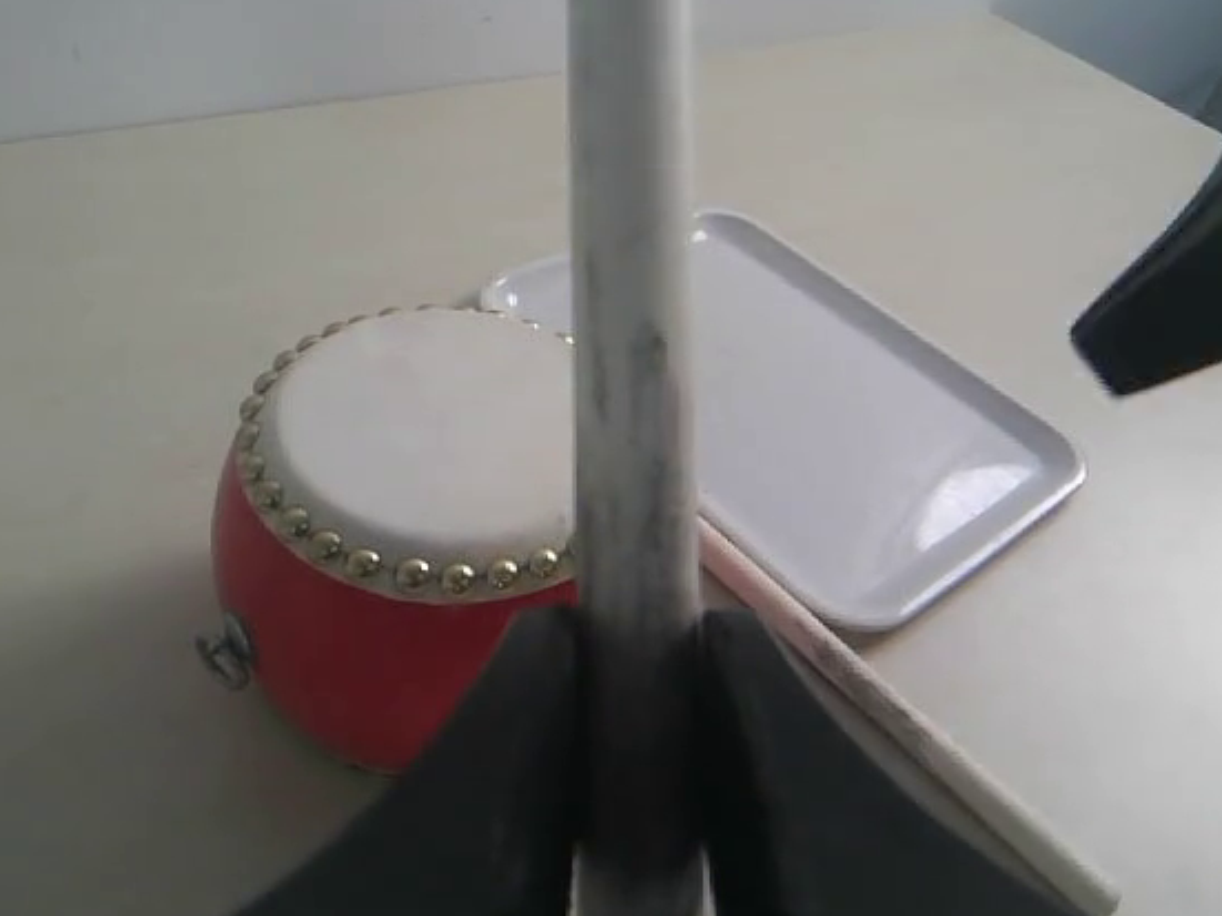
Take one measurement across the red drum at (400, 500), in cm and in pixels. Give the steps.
Physical span ≈ 13.9 cm
Edge pixels: (367, 765), (425, 312)
Span in pixels = sqrt((425 - 367)^2 + (765 - 312)^2) = 457 px
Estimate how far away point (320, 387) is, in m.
0.319
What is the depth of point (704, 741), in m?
0.106
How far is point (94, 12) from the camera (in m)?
0.572
